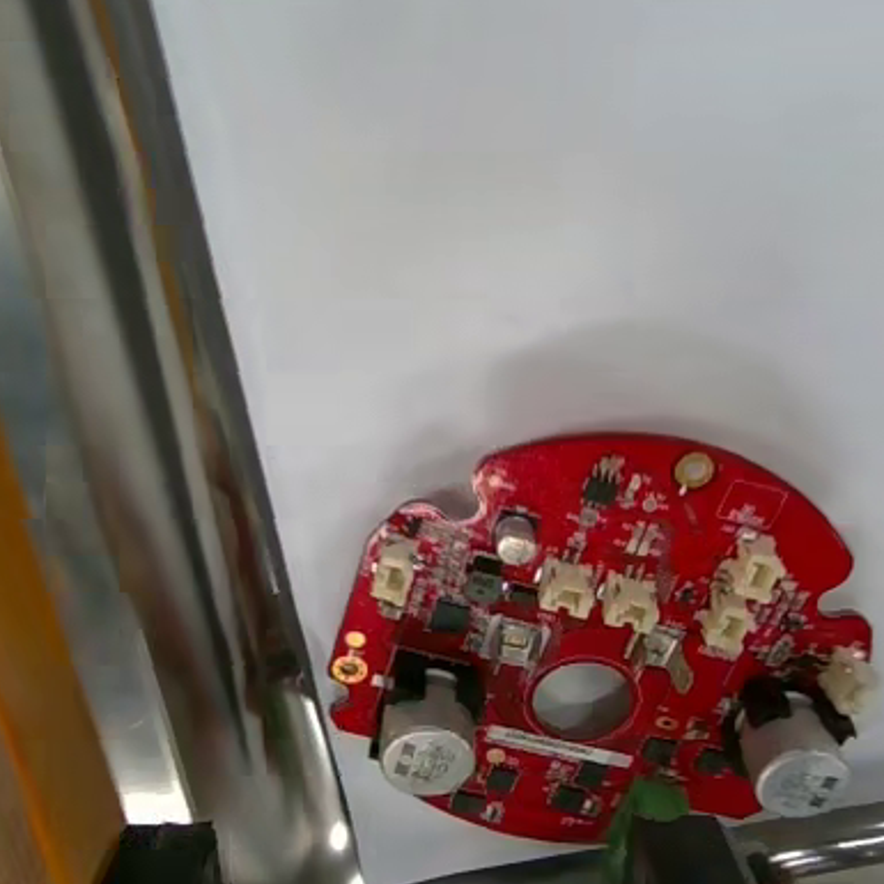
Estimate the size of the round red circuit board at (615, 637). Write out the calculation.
Actual size ≈ 9.5 cm
Edges: (330, 652), (869, 625)
Apparent size = √((869 − 330)² + (652 − 625)²) = 540 px
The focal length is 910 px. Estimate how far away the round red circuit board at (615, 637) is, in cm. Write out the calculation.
Distance from the camera = focal length × actual size / apparent size = 910 × 9.5 / 540 = 16.0 cm
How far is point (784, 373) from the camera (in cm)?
15.5
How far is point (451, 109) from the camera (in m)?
0.140
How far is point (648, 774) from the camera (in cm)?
17.1
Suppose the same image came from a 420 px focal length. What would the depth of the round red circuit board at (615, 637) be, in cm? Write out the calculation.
Distance from the camera = focal length × actual size / apparent size = 420 × 9.5 / 540 = 7.4 cm
